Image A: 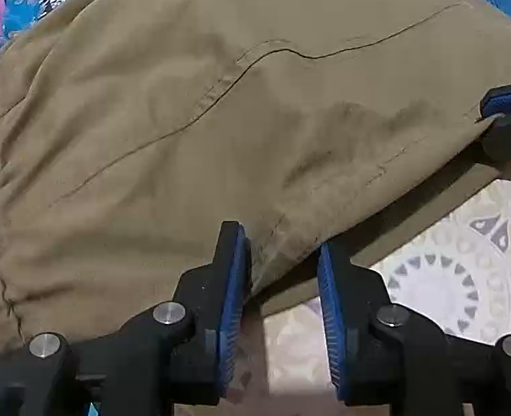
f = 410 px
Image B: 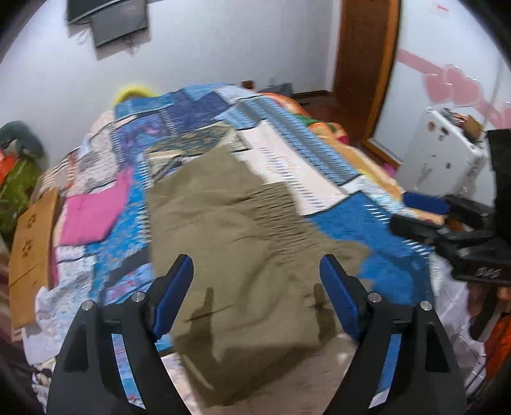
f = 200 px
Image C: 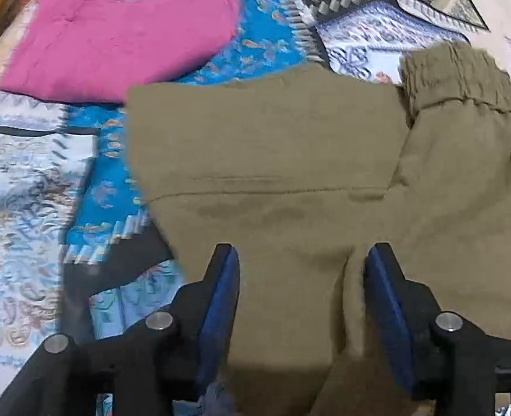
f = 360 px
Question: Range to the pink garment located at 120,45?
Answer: 31.2 centimetres

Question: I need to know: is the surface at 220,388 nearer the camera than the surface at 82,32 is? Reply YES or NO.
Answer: YES

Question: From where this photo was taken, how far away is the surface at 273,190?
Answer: 14.6 centimetres

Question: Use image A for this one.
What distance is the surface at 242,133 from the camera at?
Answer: 14.4 centimetres

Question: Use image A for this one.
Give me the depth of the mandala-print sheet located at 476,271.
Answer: 12.0 centimetres

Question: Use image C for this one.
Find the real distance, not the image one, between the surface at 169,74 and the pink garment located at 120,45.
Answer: 8.1 centimetres

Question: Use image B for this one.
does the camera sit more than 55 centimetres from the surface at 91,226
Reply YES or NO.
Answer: NO

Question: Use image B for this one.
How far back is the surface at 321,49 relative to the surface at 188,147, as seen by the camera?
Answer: 118.6 centimetres

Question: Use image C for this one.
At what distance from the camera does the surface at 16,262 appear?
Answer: 21.0 centimetres

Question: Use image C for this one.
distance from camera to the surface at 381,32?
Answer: 22.8 centimetres

